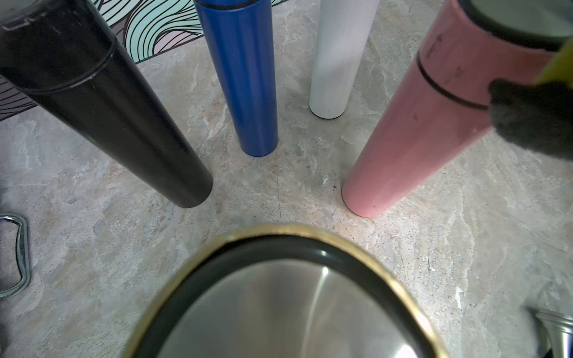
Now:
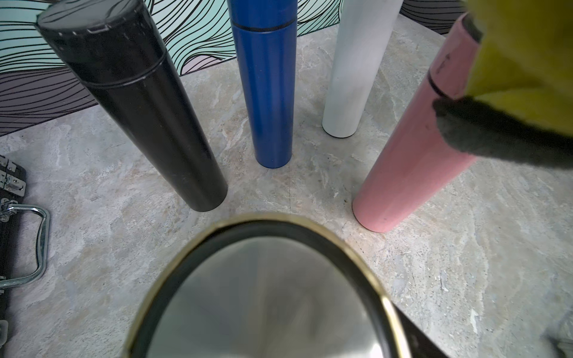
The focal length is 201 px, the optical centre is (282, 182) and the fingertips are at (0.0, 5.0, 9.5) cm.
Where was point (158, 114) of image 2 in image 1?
[119, 116]
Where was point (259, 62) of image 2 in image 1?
[231, 45]
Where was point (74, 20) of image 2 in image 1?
out of view
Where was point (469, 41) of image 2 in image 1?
[463, 20]
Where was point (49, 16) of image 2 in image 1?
out of view
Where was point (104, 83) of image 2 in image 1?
[45, 88]
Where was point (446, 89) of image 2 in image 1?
[436, 76]
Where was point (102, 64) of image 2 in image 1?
[36, 66]
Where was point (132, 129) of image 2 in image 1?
[92, 134]
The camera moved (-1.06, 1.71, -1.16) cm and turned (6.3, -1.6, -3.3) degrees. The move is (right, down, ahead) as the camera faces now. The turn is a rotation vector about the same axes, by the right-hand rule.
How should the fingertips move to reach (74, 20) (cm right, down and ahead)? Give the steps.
Match in image 1: out of view, so can't triangulate
Depth ≈ 11.7 cm
Right of the camera ≈ -12.2 cm
Down from the camera ≈ -8.9 cm
From the fingertips = (right, down, depth) - fingertips = (-12.2, -8.9, 11.7) - (0.0, 5.0, 9.5) = (-12.2, -13.9, 2.2) cm
Would closing now pinch that exact spot? no
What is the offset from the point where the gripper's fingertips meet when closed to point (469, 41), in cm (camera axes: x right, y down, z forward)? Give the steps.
Match in image 1: (463, 20)
Lens distortion: small
Without the rotation = (463, 20) rotated by (-6.3, 1.6, 3.3) degrees = (467, 60)
Parallax in y = 60 - 41 = 19 px
Pixels from centre = 60 - 182 = -122 px
Depth = (focal length · move down - pixels from centre · move ahead) / parallax = (201 · 1.71 - (-122) · (-1.16)) / 19 = (343.71 - 141.52) / 19 = 202.19 / 19 = 10.6 cm
Right of the camera ≈ 9.9 cm
Down from the camera ≈ -7.0 cm
From the fingertips = (right, down, depth) - fingertips = (9.9, -7.0, 10.6) - (0.0, 5.0, 9.5) = (9.9, -12.0, 1.1) cm
Would closing now pinch that exact spot? no
